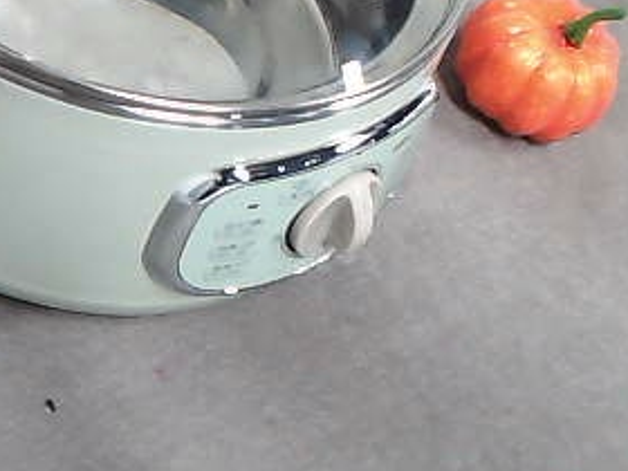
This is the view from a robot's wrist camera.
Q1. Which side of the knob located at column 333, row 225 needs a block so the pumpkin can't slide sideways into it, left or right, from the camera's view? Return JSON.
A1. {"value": "right"}

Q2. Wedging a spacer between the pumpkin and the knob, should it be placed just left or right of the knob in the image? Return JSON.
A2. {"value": "right"}

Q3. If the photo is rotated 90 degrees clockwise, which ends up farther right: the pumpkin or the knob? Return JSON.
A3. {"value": "the pumpkin"}

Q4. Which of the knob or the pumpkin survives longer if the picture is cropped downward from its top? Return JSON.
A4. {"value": "the knob"}

